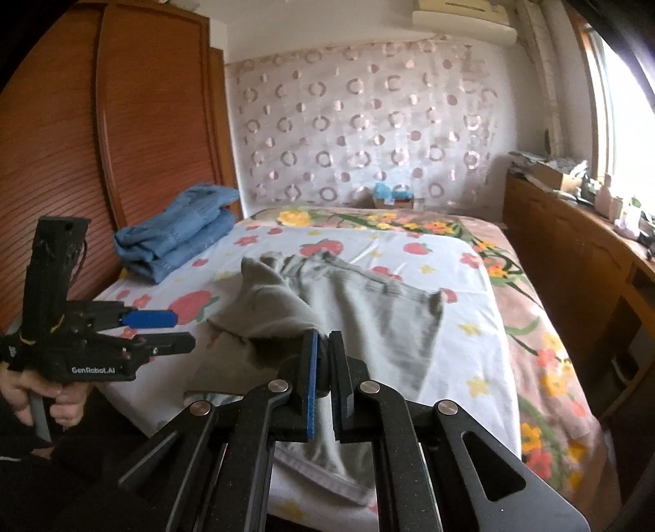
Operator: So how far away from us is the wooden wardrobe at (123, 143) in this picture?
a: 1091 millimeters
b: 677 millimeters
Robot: b
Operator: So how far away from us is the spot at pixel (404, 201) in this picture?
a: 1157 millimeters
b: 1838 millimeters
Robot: b
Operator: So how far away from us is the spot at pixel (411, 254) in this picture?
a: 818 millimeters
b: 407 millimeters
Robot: b
